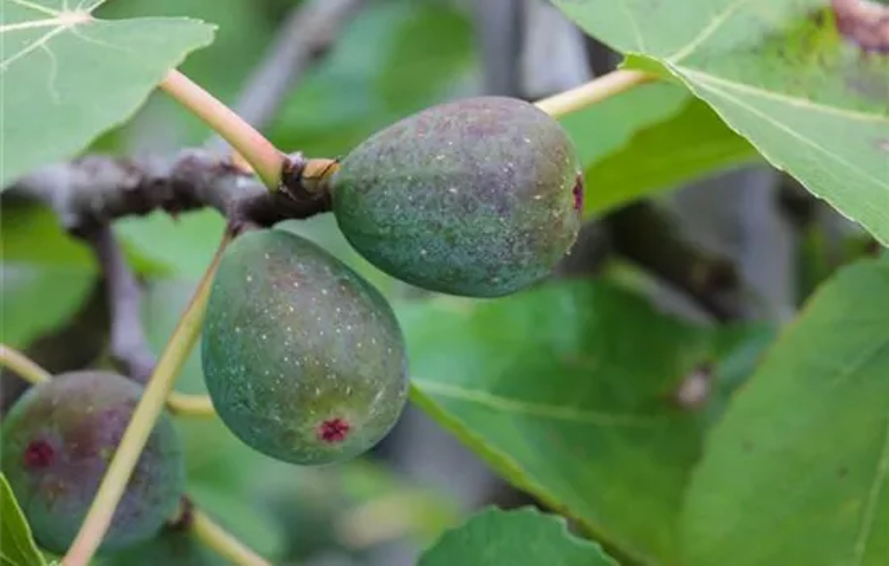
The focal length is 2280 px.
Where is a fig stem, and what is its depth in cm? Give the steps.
Location: (228, 128)
Edges: (168, 73), (280, 175)
Apparent size = sqrt((280 - 168)**2 + (175 - 73)**2) = 151 px
Actual size ~ 3.0 cm
Depth = focal length * actual size / apparent size = 2280 * 3.0 / 151 = 45.3 cm
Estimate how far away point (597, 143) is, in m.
0.64
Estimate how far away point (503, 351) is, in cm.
67.7
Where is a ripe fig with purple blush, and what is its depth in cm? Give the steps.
Location: (463, 198)
Edges: (333, 204), (582, 188)
Apparent size = sqrt((582 - 333)**2 + (204 - 188)**2) = 250 px
Actual size ~ 4.8 cm
Depth = focal length * actual size / apparent size = 2280 * 4.8 / 250 = 43.8 cm
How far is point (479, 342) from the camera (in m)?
0.68
